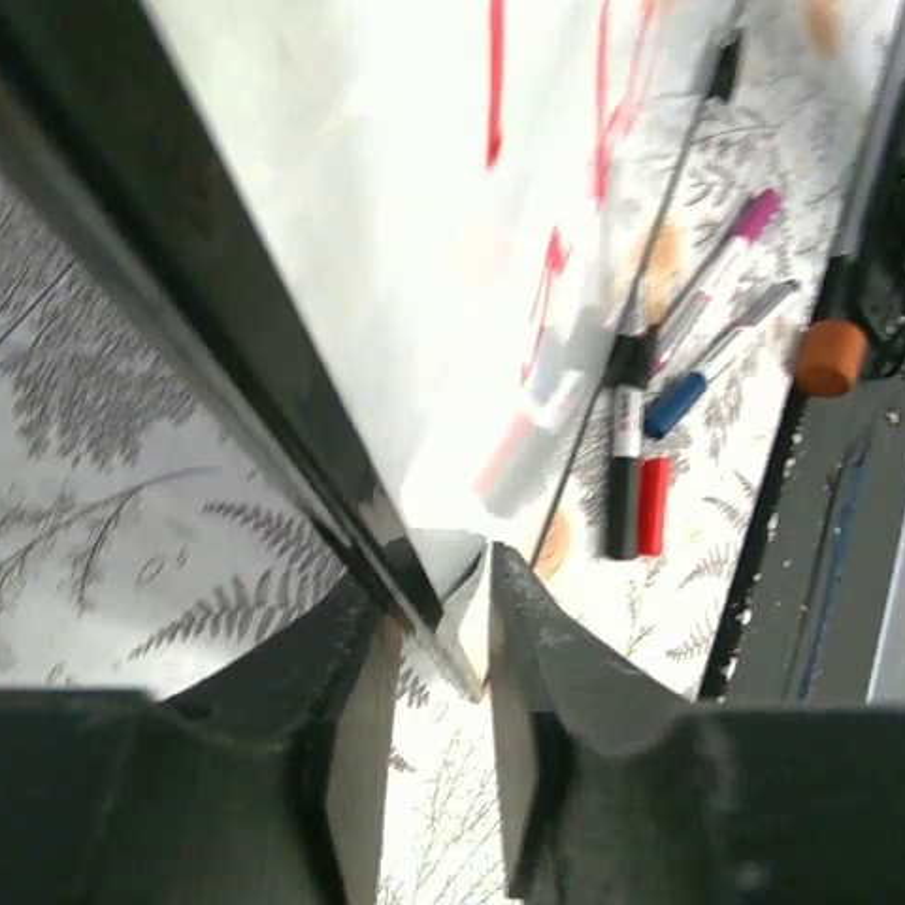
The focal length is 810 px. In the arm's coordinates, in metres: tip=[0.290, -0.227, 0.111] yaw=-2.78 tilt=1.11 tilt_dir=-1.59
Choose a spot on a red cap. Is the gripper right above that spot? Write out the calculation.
Red cap: at (657, 466)
Going straight down, the gripper lands at: (231, 557)
Error right in the picture ≈ 0.177 m
Error up in the picture ≈ 0.036 m
Picture right, in the arm's axes = (cos(yaw), sin(yaw)) = (cos(-2.78), sin(-2.78)) = (-0.935, -0.354)
Picture up, in the arm's axes = (-sin(yaw), cos(yaw)) = (0.354, -0.935)
Move = error right × picture right + error up × picture up = 0.177 × (-0.935, -0.354) + 0.036 × (0.354, -0.935) = (-0.153, -0.096) m
Target = tip + move = (0.290, -0.227) + (-0.153, -0.096) = (0.137, -0.323) m
Length of the move = √((-0.153)² + (-0.096)²) = 0.181 m
Lined up (within 0.02 m)? 0.181 ≥ 0.02, so no
